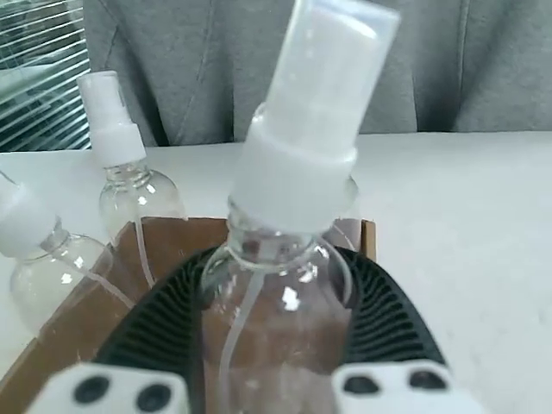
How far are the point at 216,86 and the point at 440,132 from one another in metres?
0.26

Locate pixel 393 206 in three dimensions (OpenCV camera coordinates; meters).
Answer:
(0.102, -0.001, 0.356)

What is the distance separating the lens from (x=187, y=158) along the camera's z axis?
0.48 m

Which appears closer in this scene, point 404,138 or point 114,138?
point 114,138

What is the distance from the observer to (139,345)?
0.09 m

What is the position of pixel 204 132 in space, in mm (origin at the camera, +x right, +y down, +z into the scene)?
(-97, -94, 488)

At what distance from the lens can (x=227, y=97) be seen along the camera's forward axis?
1.476ft

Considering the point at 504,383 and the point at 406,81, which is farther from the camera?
the point at 406,81

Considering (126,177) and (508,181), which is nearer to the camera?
(126,177)

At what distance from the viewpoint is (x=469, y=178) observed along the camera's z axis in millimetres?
376

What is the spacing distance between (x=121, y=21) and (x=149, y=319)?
0.42 metres

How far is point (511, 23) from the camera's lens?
0.35 metres

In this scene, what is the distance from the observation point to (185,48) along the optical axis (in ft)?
1.36

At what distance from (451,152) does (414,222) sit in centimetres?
12.4

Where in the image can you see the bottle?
[277,301]

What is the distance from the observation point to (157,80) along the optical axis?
0.45m

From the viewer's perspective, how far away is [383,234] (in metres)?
0.33

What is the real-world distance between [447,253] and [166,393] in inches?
10.74
